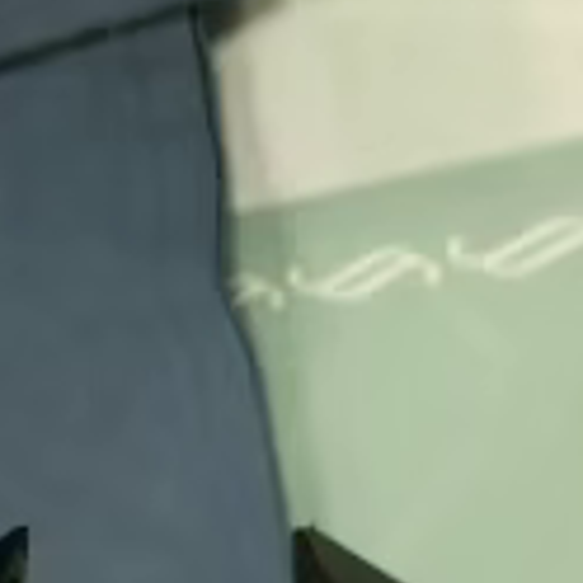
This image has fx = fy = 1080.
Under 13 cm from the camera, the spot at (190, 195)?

No

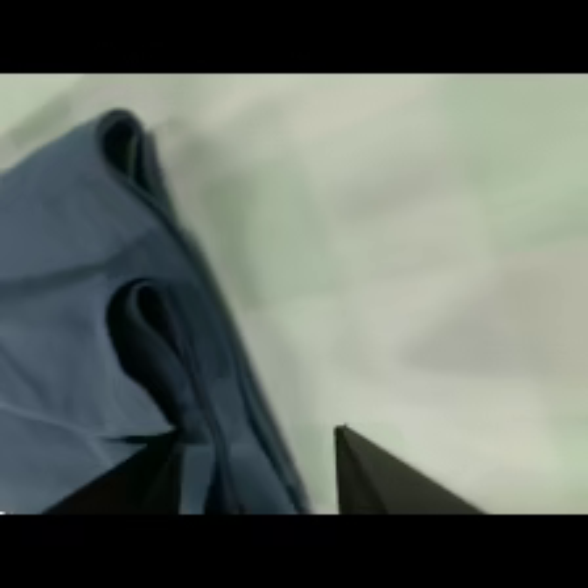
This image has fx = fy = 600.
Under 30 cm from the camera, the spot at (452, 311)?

Yes

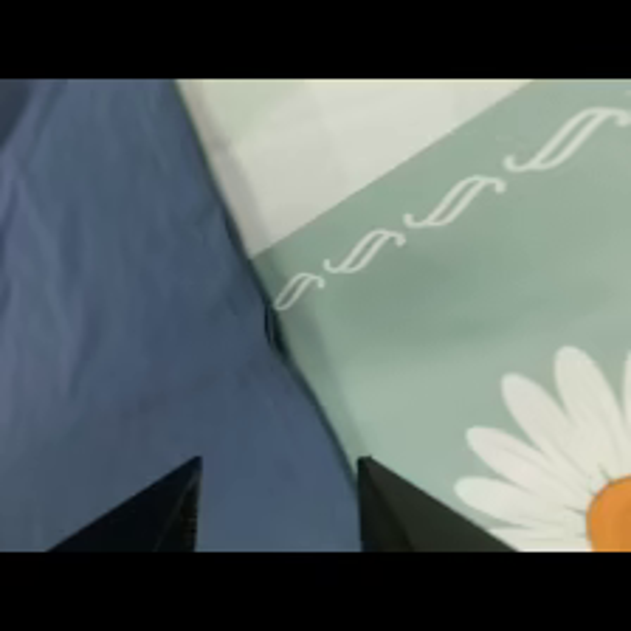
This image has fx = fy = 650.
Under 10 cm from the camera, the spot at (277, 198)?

No

